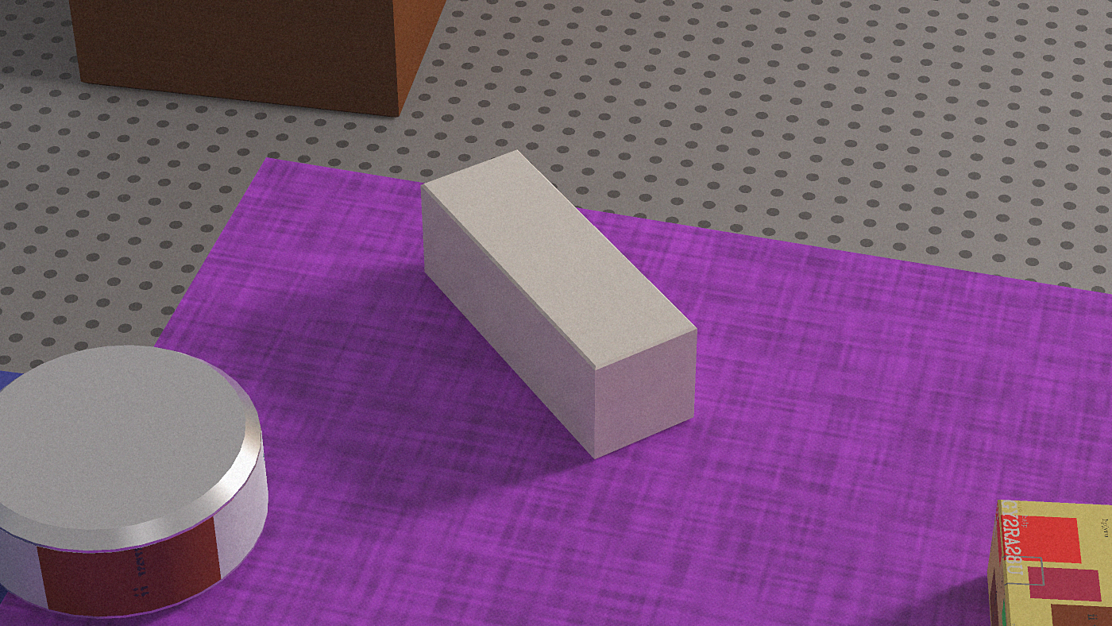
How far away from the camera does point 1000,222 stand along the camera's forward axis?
76.16 inches

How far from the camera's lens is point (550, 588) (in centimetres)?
73.4

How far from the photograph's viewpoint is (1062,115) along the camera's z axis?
2038mm

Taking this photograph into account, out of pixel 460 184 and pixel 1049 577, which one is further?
pixel 460 184

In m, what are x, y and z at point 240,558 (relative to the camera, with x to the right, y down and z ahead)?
(-0.090, 0.070, 0.735)

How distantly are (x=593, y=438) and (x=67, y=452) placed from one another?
0.507ft

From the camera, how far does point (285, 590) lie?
734 millimetres

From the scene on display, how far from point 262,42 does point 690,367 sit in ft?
4.23

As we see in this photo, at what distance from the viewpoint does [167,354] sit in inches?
29.89

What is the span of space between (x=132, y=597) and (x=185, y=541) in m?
0.02

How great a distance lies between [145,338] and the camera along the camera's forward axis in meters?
1.84

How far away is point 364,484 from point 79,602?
3.75 inches

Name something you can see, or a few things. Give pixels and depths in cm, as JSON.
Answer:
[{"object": "can", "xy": [126, 481], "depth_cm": 71.8}]

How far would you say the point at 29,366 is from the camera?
1.81 meters

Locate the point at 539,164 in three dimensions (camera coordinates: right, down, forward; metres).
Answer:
(-0.013, -0.114, 1.992)

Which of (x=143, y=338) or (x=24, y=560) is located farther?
(x=143, y=338)

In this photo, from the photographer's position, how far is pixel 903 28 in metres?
2.13

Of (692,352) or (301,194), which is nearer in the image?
(692,352)
